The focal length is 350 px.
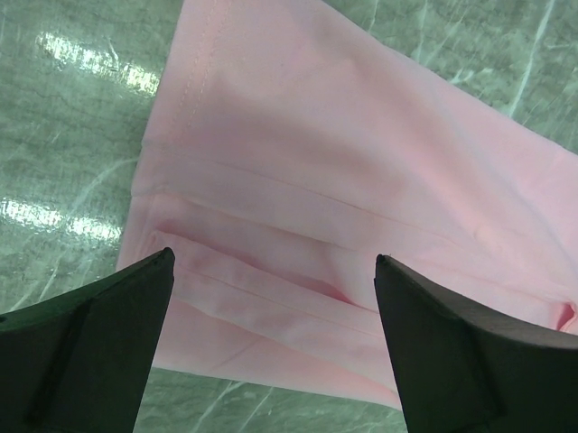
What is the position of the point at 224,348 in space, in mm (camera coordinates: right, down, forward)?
(-40, 82, 223)

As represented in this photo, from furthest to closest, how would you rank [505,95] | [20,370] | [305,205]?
1. [505,95]
2. [305,205]
3. [20,370]

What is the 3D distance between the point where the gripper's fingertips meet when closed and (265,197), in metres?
0.06

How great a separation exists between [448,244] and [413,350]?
171 millimetres

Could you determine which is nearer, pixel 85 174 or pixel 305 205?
pixel 85 174

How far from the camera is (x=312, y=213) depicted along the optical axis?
0.21 m

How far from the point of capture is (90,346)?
0.287ft

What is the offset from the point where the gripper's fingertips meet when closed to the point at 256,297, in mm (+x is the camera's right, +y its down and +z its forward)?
(-14, 31, 71)

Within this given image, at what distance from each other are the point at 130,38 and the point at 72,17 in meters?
0.02

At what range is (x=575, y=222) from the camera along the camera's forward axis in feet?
0.95

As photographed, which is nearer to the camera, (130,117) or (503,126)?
(130,117)

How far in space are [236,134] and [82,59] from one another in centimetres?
7.9

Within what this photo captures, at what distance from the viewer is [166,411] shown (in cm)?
22.4

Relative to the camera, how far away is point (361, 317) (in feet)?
0.82

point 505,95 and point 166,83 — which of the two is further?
point 505,95

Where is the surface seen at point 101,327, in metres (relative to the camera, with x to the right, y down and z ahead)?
(-0.049, 0.028, 0.092)

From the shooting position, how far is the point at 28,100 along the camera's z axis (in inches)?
6.30

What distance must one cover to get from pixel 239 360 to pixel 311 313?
5.5cm

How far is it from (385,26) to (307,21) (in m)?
0.05

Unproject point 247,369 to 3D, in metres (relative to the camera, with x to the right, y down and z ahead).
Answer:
(-0.026, 0.099, 0.232)

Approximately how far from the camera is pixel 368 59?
202mm

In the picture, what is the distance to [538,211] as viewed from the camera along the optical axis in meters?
0.27

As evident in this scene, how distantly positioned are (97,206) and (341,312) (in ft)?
0.54

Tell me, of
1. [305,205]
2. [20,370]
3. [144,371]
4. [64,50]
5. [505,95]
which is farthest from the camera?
[505,95]

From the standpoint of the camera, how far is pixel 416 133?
0.22m

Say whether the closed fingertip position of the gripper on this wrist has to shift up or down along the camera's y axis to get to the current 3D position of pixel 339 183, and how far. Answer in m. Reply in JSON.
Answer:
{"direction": "up", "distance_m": 0.039}

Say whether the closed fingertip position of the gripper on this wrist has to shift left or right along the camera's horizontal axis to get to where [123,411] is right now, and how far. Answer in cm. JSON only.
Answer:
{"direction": "left", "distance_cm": 4.4}
